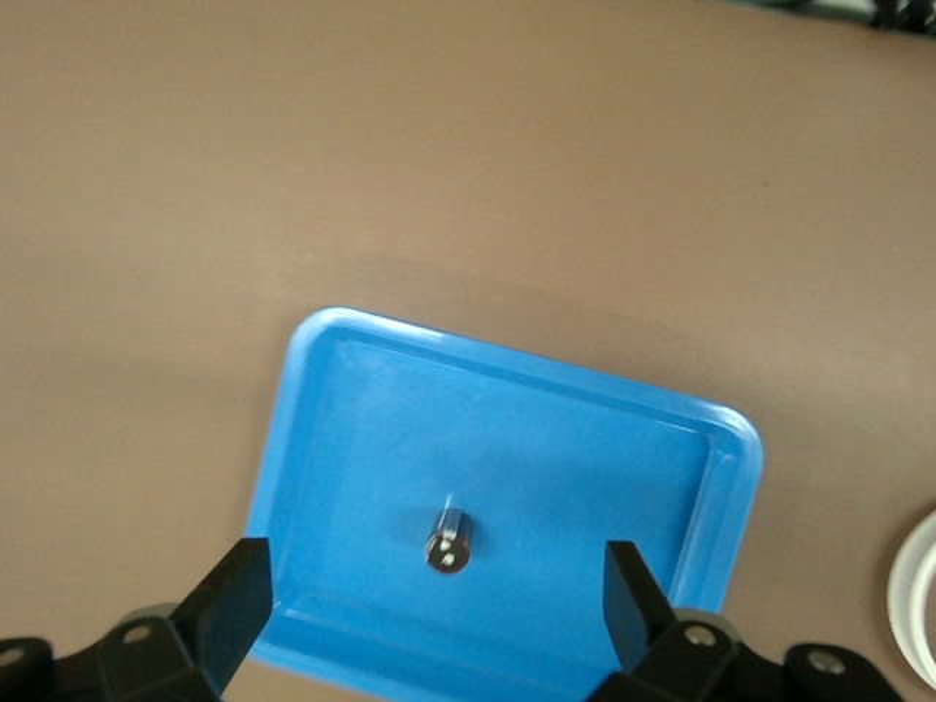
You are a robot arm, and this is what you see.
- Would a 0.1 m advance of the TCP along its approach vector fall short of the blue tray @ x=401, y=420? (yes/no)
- Yes
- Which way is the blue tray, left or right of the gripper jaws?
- Left
